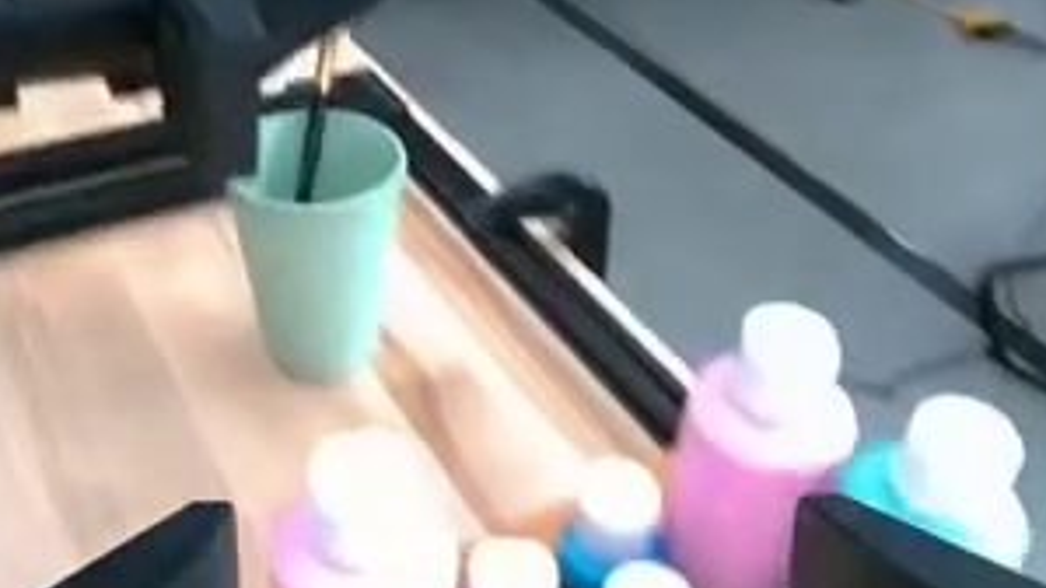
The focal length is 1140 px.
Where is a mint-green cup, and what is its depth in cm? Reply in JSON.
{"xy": [316, 243], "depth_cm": 48.5}
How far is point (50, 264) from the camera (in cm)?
60.9
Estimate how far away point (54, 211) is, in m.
0.627
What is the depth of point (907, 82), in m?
2.642
